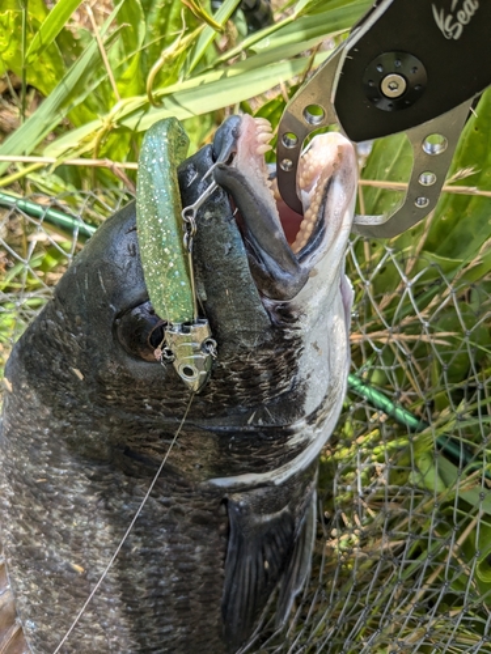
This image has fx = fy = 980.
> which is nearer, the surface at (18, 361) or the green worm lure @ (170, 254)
the green worm lure @ (170, 254)
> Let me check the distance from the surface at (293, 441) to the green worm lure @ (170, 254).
approx. 0.10 m
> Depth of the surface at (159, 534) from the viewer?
approx. 0.40 m
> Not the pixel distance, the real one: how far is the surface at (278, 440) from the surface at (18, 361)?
approx. 0.10 m
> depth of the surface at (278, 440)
approx. 0.36 m
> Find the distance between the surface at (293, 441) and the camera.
approx. 0.37 m
